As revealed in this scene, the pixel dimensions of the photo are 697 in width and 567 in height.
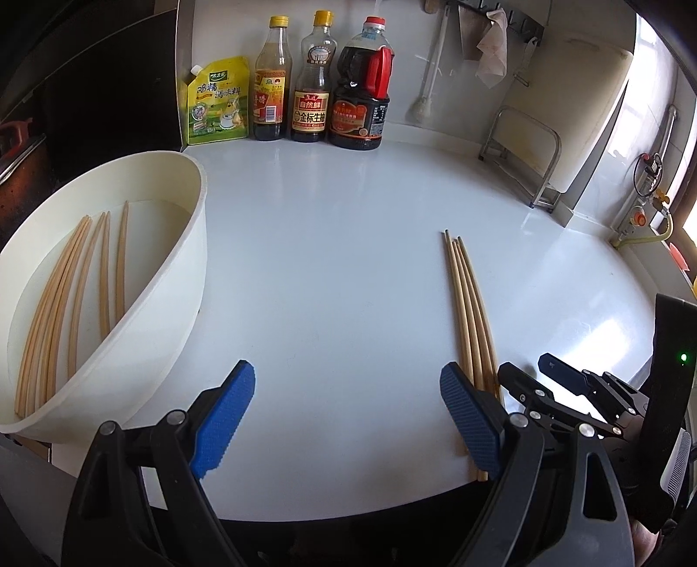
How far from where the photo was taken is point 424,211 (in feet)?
1.055

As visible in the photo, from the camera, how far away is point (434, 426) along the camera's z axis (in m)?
0.156

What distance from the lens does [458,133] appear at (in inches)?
20.00

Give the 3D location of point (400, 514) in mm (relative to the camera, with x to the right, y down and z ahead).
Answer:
(31, 132, 117)

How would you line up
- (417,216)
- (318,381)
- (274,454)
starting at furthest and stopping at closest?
(417,216) > (318,381) > (274,454)

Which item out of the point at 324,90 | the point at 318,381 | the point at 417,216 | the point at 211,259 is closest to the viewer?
the point at 318,381

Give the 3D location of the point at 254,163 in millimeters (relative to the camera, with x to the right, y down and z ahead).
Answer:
(-141, -194, 352)

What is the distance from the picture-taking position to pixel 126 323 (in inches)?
3.24

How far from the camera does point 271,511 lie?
109 mm

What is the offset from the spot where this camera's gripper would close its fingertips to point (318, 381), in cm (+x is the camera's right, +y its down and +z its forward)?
(-1.9, 2.4, 3.7)

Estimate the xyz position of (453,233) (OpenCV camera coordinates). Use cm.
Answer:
(12.8, -7.1, 30.1)

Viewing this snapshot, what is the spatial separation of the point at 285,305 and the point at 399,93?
507mm

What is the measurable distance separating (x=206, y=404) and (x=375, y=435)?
0.110m

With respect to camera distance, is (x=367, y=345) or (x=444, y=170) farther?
(x=444, y=170)

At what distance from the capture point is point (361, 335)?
0.640 feet

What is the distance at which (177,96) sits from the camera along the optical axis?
0.296 m

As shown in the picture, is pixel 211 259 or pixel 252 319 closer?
pixel 252 319

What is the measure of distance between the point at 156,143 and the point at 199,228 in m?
0.422

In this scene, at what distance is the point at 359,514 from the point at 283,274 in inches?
7.44

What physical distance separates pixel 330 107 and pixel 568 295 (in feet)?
1.601

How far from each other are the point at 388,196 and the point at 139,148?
48.4 centimetres

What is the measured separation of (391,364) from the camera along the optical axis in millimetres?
183

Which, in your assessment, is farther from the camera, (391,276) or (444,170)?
(444,170)

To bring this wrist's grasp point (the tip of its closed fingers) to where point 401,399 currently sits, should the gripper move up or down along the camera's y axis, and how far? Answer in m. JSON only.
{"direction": "down", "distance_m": 0.037}

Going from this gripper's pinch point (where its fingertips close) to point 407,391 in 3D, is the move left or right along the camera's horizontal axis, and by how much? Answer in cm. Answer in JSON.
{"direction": "right", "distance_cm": 4.1}

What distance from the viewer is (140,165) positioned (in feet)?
0.646

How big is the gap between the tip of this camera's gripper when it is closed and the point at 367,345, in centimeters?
6.1
